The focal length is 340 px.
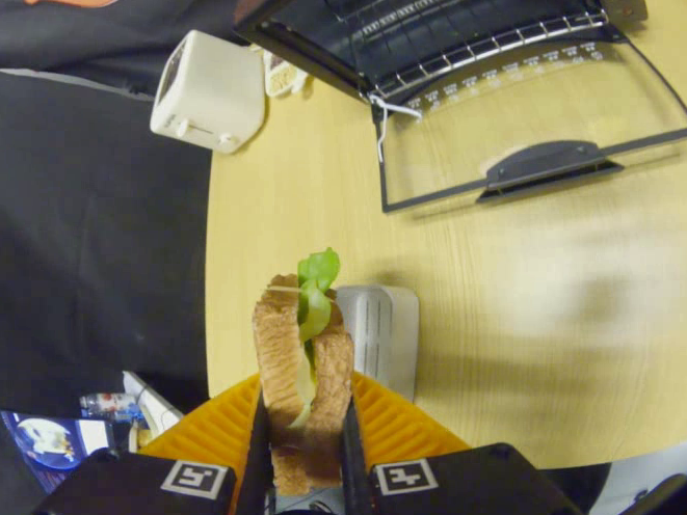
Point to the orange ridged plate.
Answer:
[391,421]

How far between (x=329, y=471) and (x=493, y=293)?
20.1 cm

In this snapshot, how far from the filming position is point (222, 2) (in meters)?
0.45

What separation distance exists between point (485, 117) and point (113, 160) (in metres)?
0.90

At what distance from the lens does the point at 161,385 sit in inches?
35.28

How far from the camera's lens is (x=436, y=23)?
248 mm

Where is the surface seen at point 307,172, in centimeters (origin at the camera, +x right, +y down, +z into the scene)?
(-4.4, -12.0, 40.1)

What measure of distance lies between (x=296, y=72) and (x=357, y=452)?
0.50 m

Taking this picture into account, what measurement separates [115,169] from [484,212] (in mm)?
906

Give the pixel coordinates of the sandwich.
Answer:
(305, 363)

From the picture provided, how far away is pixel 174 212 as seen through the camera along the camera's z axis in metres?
0.88

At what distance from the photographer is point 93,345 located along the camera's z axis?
0.74 m

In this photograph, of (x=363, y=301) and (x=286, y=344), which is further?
(x=363, y=301)

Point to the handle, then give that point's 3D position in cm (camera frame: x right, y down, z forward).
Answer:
(547, 164), at (13.6, -6.7, 18.1)

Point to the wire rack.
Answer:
(484,36)

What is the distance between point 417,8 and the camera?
251 mm

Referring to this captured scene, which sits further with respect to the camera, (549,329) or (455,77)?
(455,77)

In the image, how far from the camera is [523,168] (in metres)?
0.19

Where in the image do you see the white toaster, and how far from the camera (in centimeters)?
(207,91), 37.2 centimeters

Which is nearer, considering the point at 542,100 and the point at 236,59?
the point at 542,100

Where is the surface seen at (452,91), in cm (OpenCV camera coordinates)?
(11.1, -18.0, 27.3)

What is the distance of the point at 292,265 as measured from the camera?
40.6 cm
